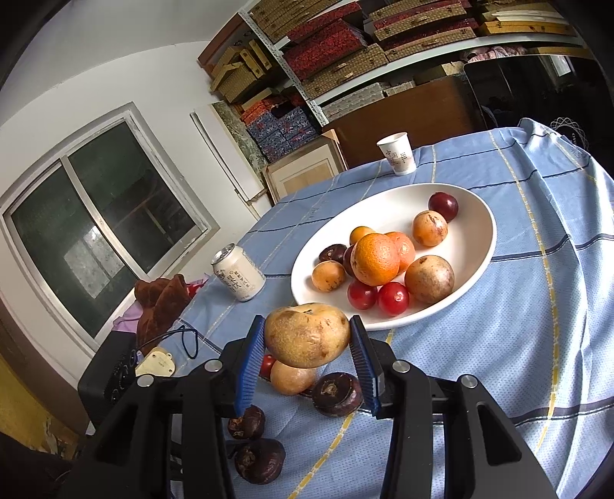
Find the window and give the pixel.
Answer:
(96,238)

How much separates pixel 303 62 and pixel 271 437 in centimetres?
148.3

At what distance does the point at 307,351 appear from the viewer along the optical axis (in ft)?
0.34

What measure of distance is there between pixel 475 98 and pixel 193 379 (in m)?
1.34

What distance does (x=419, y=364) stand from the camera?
0.543 feet

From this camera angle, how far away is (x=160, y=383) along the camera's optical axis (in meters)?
0.07

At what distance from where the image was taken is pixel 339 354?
0.366ft

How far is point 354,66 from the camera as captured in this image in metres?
0.93

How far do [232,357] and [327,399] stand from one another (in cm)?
11.2

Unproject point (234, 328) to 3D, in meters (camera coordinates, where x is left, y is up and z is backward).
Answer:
(0.119, -0.106, -0.355)

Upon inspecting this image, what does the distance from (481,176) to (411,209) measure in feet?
0.50

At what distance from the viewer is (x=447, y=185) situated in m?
0.28

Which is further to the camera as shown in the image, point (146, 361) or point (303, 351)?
point (146, 361)

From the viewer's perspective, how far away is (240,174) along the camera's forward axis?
159.3cm

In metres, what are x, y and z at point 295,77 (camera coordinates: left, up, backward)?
(0.082, 1.116, -1.113)

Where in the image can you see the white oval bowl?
(472, 215)

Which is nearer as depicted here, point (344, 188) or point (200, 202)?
point (344, 188)

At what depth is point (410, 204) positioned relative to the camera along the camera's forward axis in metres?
0.33

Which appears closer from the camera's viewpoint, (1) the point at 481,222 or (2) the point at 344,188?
(1) the point at 481,222
